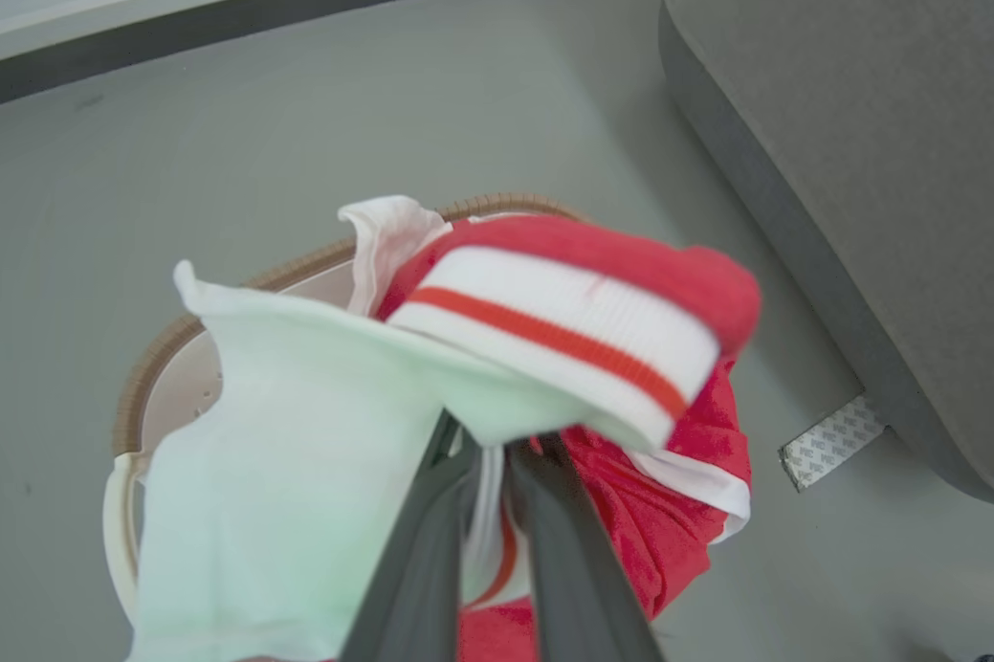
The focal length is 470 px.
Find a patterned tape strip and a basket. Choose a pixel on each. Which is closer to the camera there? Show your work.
Patterned tape strip: at (830, 440), depth ≈ 43.6 cm
Basket: at (148, 362), depth ≈ 23.3 cm
Compare the depths: 23.3 < 43.6
Closer: basket
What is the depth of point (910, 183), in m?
0.293
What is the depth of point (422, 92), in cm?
49.2
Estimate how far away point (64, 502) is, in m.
0.343
